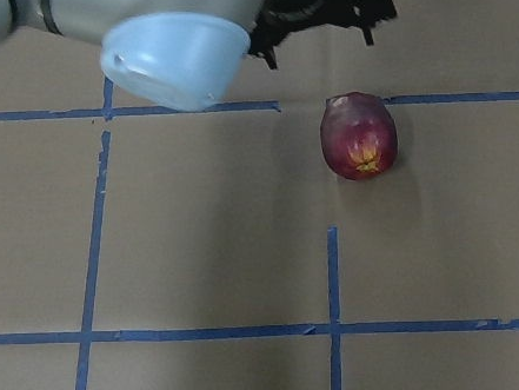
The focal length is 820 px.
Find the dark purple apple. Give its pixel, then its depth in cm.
(359, 137), 79.0 cm
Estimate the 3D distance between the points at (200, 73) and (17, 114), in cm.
51.5
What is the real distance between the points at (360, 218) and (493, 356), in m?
0.182
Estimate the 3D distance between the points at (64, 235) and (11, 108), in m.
0.164
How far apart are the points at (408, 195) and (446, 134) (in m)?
0.079
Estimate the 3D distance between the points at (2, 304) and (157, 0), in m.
0.486
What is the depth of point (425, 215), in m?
0.829
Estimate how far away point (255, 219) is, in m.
0.835
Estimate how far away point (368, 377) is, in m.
0.767
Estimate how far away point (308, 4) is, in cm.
62.4
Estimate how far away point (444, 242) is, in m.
0.814
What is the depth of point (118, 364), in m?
0.781
